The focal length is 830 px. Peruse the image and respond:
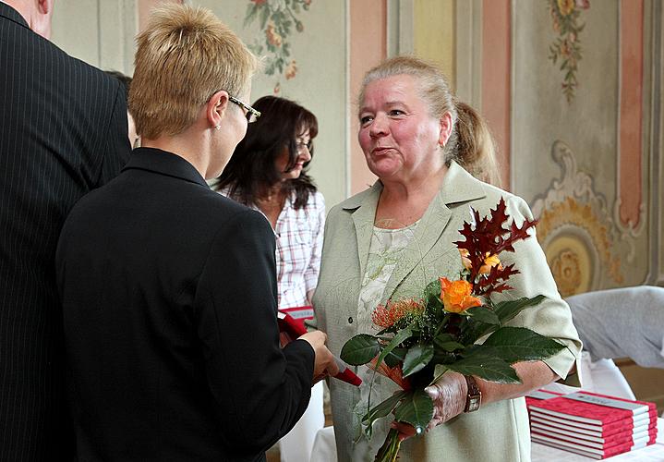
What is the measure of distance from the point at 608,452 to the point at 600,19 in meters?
4.25

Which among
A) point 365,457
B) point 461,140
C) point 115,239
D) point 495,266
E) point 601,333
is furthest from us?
point 601,333

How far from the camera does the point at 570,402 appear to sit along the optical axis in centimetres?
262

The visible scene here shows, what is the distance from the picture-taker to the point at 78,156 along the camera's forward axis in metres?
1.56

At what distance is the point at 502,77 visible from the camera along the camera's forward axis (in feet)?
17.6

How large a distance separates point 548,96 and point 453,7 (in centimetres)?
105

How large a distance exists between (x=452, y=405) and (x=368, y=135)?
743 mm

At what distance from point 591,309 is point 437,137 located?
204cm

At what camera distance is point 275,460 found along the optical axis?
13.2ft

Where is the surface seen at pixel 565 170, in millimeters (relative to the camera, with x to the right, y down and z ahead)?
(1631, -422, 5777)

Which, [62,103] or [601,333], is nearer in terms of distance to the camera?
[62,103]

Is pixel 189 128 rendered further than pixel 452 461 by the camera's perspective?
No

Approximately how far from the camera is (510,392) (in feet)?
5.87

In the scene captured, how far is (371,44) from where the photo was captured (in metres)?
4.73

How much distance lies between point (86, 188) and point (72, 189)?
0.14ft

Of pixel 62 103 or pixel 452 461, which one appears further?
pixel 452 461

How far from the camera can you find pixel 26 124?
4.89 ft

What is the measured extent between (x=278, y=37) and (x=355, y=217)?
95.9 inches

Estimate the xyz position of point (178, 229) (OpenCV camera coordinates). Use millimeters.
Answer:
(-243, -2, 1312)

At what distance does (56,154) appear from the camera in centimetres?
152

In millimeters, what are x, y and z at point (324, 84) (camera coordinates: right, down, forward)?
(-41, -805, 4551)

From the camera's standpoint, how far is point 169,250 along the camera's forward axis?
4.28ft

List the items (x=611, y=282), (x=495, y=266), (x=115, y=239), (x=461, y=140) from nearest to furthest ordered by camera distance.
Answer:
(x=115, y=239) < (x=495, y=266) < (x=461, y=140) < (x=611, y=282)
